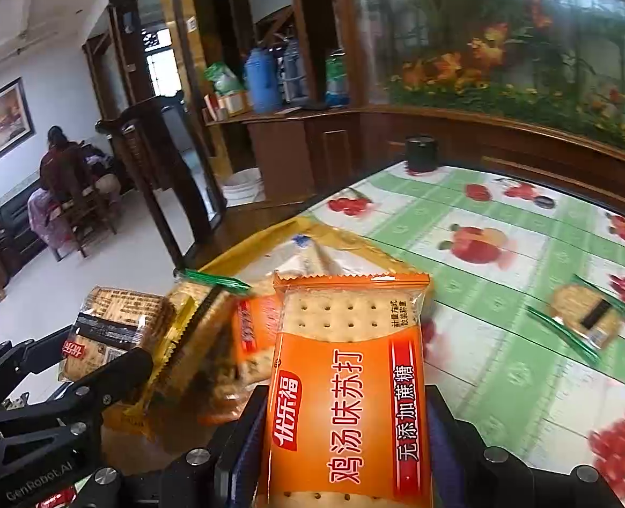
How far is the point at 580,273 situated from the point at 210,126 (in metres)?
2.066

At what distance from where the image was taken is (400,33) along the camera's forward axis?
1.089 meters

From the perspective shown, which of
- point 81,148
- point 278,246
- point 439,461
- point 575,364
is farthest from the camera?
point 81,148

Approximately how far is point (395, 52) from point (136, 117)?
3.263ft

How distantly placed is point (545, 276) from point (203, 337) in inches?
12.97

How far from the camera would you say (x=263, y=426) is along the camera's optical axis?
0.095 meters

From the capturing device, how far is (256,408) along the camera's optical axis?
9.9 cm

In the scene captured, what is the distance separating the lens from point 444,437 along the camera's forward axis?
7.8cm

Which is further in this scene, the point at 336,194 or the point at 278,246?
the point at 336,194

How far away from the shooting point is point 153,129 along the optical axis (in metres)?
0.867

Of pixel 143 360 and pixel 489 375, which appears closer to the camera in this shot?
pixel 143 360

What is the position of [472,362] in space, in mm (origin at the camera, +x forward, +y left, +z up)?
(224, -124, -82)

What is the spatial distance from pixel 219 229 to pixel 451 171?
82.0cm

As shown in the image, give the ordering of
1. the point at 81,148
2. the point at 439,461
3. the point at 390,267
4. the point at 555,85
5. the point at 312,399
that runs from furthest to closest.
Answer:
the point at 81,148, the point at 555,85, the point at 390,267, the point at 312,399, the point at 439,461

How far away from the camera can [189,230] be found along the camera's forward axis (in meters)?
2.268

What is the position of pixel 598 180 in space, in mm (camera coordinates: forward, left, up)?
(784, -937, 300)

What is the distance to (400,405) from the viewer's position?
9.6 cm

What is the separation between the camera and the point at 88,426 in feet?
0.304

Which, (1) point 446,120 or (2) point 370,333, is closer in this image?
(2) point 370,333

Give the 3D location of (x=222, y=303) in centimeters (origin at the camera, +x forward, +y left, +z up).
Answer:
(22.3, 6.3, -3.3)

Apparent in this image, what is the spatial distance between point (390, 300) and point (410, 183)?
0.433 m

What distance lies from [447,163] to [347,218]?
0.889 ft

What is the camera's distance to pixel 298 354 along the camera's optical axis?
0.371 ft
